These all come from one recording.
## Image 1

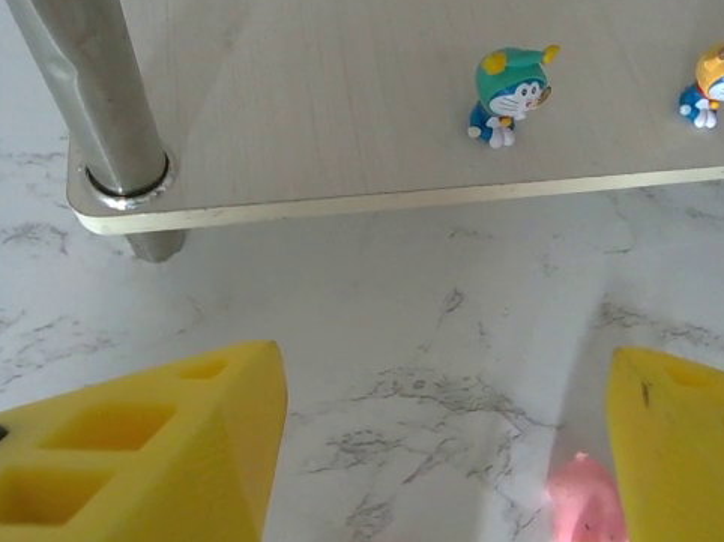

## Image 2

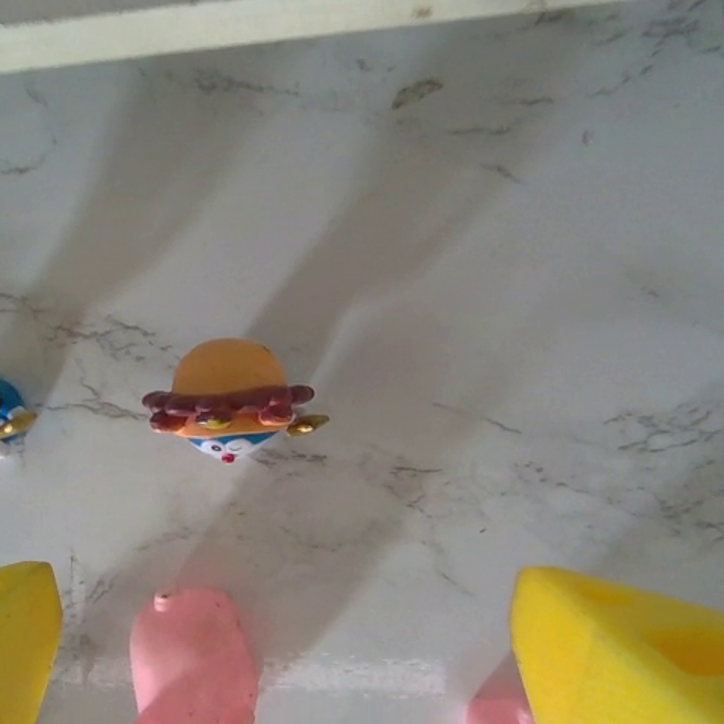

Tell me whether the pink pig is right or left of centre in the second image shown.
Left
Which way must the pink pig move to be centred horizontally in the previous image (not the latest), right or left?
Left
